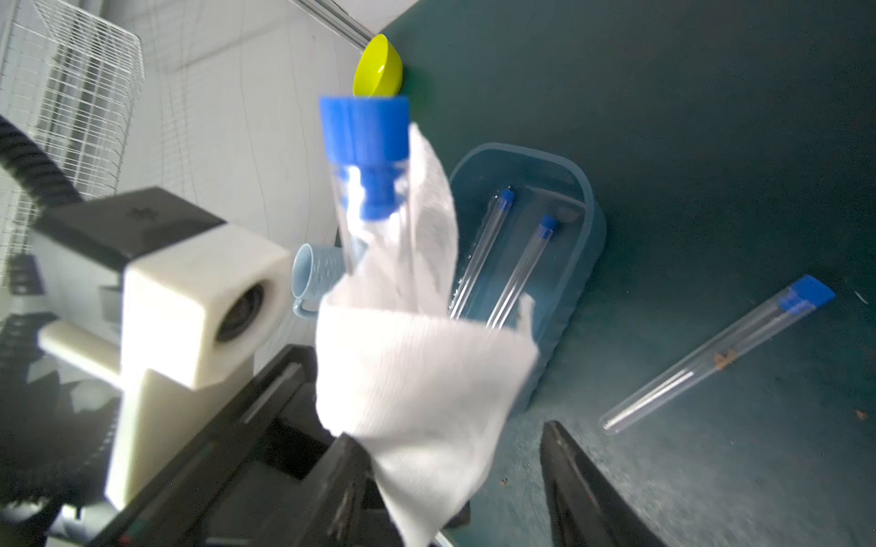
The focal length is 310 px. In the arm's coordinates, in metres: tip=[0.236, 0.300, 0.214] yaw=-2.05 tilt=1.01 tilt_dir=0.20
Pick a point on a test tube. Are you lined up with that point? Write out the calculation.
Test tube: pixel (807, 295)
Where the gripper would land if it went straight down: (638, 392)
Error right in the picture ≈ 0.096 m
Error up in the picture ≈ 0.058 m
Picture right, in the arm's axes = (cos(yaw), sin(yaw)) = (cos(-2.05), sin(-2.05)) = (-0.461, -0.887)
Picture up, in the arm's axes = (-sin(yaw), cos(yaw)) = (0.887, -0.461)
Move = error right * picture right + error up * picture up = 0.096 * (-0.461, -0.887) + 0.058 * (0.887, -0.461) = (0.007, -0.112) m
Goal = tip + move = (0.236, 0.300) + (0.007, -0.112) = (0.243, 0.188) m
Length of the move = sqrt(0.007^2 + (-0.112)^2) = 0.112 m
Lined up (within 0.02 m)? 0.112 >= 0.02, so no
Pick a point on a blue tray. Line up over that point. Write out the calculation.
Blue tray: pixel (549, 183)
Where the gripper would land if it went straight down: (638, 392)
Error right in the picture ≈ -0.052 m
Error up in the picture ≈ 0.181 m
Picture right, in the arm's axes = (cos(yaw), sin(yaw)) = (cos(-2.05), sin(-2.05)) = (-0.461, -0.887)
Picture up, in the arm's axes = (-sin(yaw), cos(yaw)) = (0.887, -0.461)
Move = error right * picture right + error up * picture up = -0.052 * (-0.461, -0.887) + 0.181 * (0.887, -0.461) = (0.185, -0.037) m
Goal = tip + move = (0.236, 0.300) + (0.185, -0.037) = (0.421, 0.263) m
Length of the move = sqrt(0.185^2 + (-0.037)^2) = 0.189 m
Already lined up (within 0.02 m)? 0.189 >= 0.02, so no
